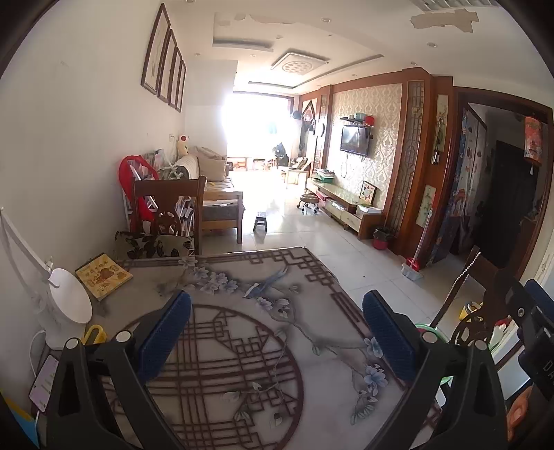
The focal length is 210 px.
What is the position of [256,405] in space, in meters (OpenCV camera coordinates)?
(-0.039, 0.312, 0.293)

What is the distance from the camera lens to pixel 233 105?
4.324 metres

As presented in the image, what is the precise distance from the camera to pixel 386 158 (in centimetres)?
253.9

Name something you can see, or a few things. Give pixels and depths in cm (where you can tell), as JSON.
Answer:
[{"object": "yellow book", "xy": [104, 275], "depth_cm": 52.2}, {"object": "white desk lamp", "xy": [69, 305]}, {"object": "flower-patterned tablecloth", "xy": [242, 346], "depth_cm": 41.7}, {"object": "phone", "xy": [43, 383]}]

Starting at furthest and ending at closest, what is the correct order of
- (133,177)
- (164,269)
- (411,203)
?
(411,203) > (133,177) > (164,269)

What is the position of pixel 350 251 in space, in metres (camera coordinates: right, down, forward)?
(0.866, 0.208, 2.426)

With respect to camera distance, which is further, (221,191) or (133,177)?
(221,191)

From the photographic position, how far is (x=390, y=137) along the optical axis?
2408 mm

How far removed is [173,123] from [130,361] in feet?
9.725

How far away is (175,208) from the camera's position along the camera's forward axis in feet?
3.272

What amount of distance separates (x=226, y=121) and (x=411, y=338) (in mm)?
3959

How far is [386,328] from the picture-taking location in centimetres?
8.3

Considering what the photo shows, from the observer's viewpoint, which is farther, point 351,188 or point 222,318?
point 351,188

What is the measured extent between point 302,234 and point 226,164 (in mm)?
1909

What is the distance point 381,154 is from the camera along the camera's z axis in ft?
8.601

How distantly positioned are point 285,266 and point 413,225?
7.185 ft

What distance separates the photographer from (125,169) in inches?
35.41

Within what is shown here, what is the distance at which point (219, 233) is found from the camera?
98.09 inches
